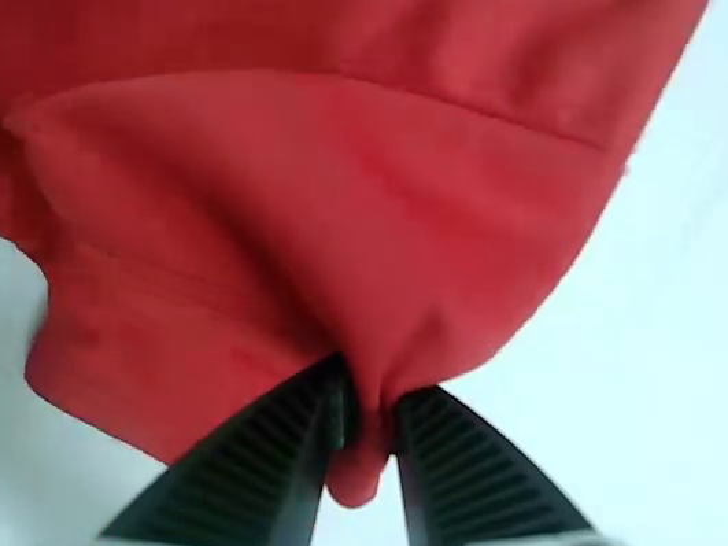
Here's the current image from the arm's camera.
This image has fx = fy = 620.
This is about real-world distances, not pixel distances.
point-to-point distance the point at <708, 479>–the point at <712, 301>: 77 millimeters
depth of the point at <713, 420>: 228 millimeters
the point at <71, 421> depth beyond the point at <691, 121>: 47 millimeters
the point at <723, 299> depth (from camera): 213 millimeters
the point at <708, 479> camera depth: 237 millimeters
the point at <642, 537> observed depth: 248 millimeters
